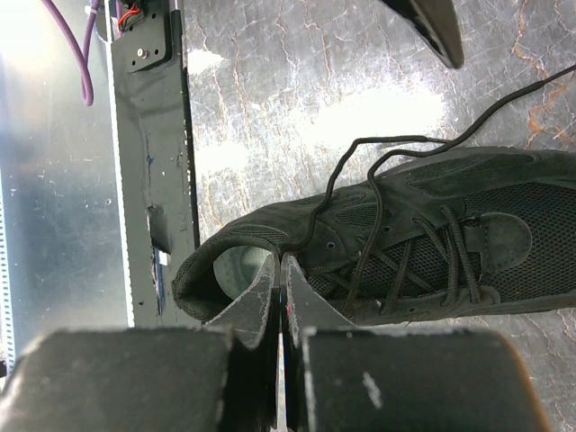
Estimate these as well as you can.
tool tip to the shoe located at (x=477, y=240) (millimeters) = 98
